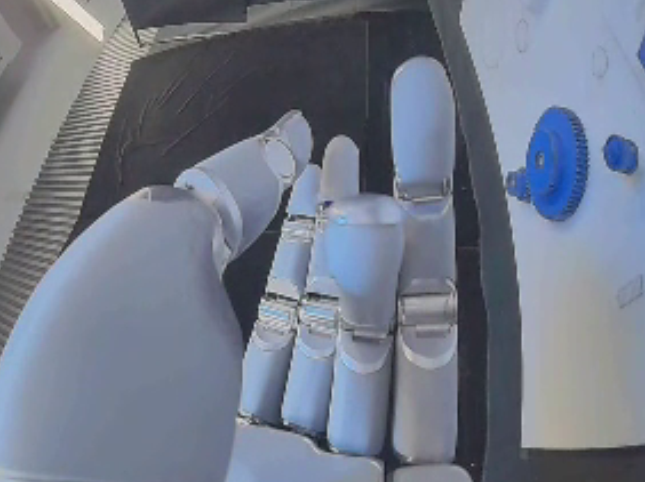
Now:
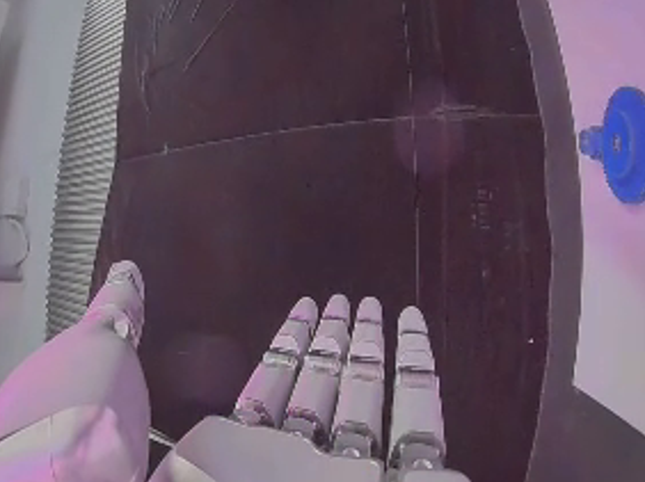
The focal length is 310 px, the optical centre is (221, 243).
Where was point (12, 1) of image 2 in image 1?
[25, 43]
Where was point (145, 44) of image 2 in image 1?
[130, 123]
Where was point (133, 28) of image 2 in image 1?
[124, 106]
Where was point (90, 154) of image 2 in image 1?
[55, 205]
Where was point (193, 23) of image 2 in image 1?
[177, 117]
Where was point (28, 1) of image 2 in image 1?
[38, 50]
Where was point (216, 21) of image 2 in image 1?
[198, 120]
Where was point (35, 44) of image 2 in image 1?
[33, 91]
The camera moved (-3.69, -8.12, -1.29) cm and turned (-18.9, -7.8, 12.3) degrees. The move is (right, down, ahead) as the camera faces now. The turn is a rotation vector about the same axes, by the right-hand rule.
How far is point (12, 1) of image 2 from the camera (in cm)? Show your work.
Match in image 1: (25, 43)
Lens distortion: too large to triangulate
Estimated depth ≈ 144.7 cm
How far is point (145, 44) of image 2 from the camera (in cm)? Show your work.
Match in image 1: (130, 123)
Lens distortion: too large to triangulate
Estimated depth ≈ 103.4 cm
